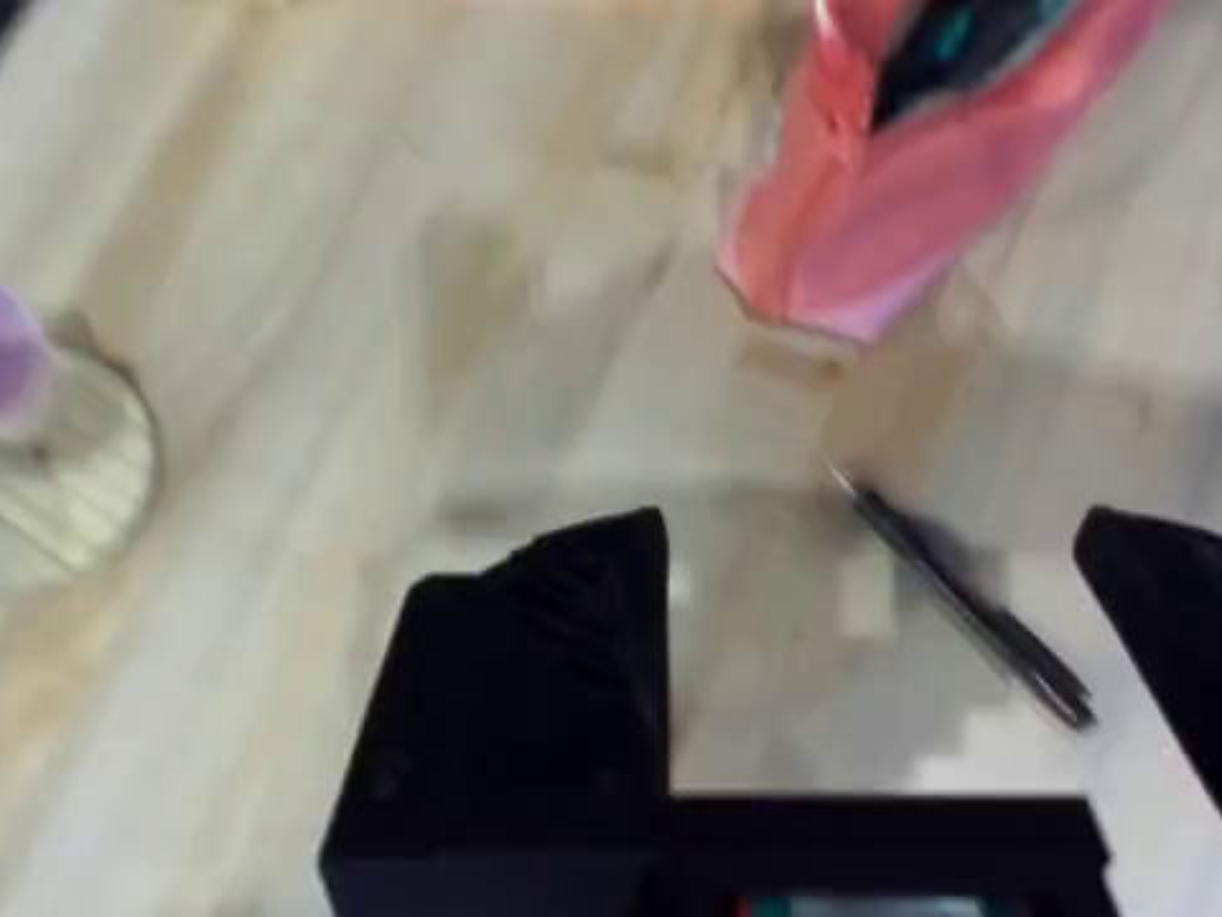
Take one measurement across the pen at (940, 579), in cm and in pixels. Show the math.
Physical size ≈ 12.8 cm
Opposite edges: (846, 492), (1092, 721)
Size in the image = sqrt((1092 - 846)^2 + (721 - 492)^2) = 336 px
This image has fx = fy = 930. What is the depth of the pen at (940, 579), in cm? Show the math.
Depth = focal length * physical size / size in the image = 930 * 12.8 / 336 = 35.4 cm
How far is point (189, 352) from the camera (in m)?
0.395
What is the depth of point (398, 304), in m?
0.397
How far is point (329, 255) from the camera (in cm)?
40.1
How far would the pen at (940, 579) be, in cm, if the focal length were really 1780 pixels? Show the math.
Depth = focal length * physical size / size in the image = 1780 * 12.8 / 336 = 67.8 cm
